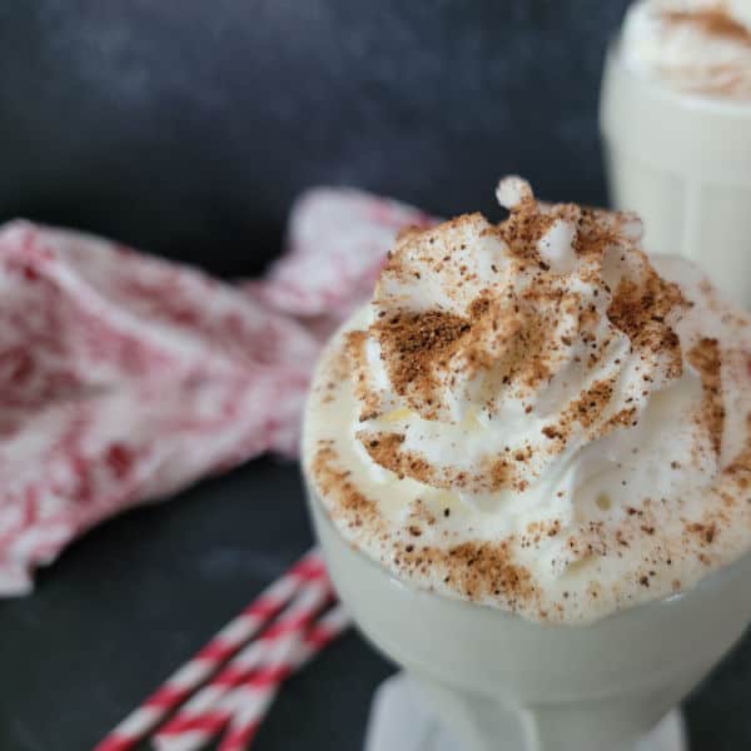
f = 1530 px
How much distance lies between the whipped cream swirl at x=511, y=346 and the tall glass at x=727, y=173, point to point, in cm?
~19.4 cm

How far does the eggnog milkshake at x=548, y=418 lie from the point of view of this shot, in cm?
~27.4 cm

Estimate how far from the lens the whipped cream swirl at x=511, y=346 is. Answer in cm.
~27.3 cm

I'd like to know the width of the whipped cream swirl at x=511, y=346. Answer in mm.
~62 mm

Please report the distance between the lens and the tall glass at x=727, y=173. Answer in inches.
~17.6 in

